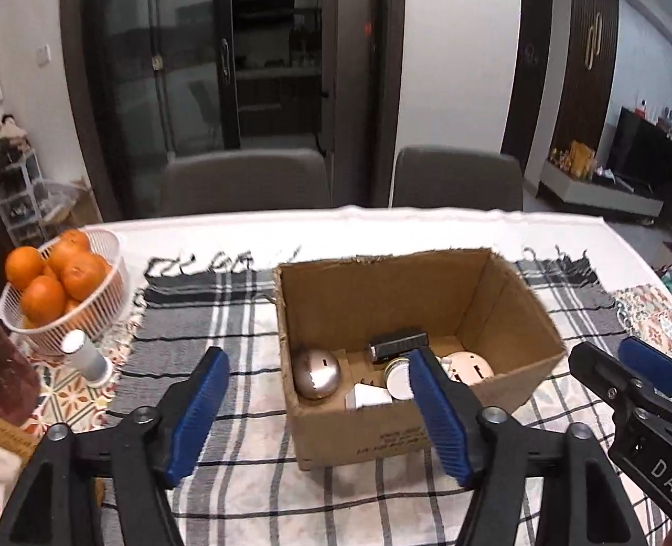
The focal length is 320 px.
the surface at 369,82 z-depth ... 5 ft
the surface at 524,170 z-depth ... 9 ft
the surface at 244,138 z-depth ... 10 ft
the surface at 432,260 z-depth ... 1 ft
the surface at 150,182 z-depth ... 5 ft
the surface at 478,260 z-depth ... 1 ft
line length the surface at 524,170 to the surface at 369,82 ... 7 ft
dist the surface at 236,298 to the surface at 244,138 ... 10 ft
